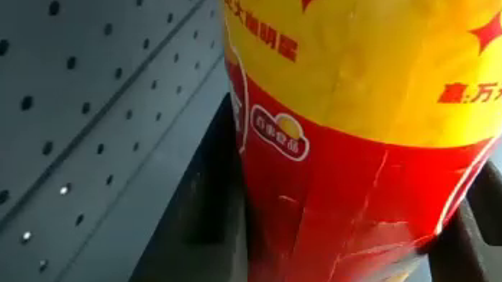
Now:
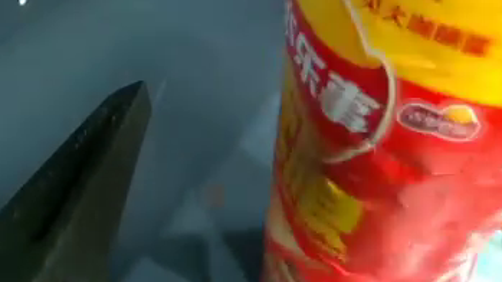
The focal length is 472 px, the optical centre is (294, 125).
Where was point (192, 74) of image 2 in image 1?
hidden
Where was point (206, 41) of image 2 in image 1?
hidden
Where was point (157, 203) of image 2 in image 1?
out of view
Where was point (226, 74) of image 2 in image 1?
hidden
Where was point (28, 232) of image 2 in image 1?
on the gripper
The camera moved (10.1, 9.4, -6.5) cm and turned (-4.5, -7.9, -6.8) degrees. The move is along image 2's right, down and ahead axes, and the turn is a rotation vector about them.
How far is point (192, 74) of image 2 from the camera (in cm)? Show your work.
Match in image 1: hidden, so can't triangulate
Depth by eye ≈ 29.2 cm
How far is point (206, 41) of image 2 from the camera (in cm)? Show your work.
Match in image 1: hidden, so can't triangulate
Depth by eye ≈ 31.2 cm
